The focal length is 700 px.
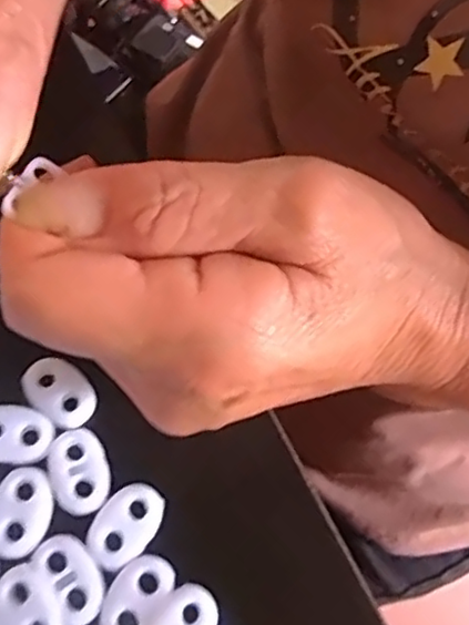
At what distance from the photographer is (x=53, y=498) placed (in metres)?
0.191

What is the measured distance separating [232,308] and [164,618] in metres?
0.088

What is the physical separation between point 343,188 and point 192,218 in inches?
1.32

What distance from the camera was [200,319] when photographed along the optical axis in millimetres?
139

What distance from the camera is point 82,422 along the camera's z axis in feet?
0.655

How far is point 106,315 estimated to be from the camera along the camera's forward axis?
139 mm

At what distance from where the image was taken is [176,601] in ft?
0.600

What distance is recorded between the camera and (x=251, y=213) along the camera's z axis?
14.5cm

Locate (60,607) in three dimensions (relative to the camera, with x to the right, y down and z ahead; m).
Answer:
(-0.044, 0.073, 0.181)

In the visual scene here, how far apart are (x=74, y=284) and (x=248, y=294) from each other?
3.5 centimetres

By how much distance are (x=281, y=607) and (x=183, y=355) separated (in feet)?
0.502

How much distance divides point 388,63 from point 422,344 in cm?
9.6

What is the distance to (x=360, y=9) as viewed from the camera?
0.219m

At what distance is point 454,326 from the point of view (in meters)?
0.181

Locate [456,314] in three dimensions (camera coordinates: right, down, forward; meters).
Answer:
(0.056, 0.000, 0.180)

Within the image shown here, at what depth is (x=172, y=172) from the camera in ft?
0.479

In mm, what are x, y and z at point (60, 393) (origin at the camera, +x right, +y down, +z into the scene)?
(-50, 23, 201)
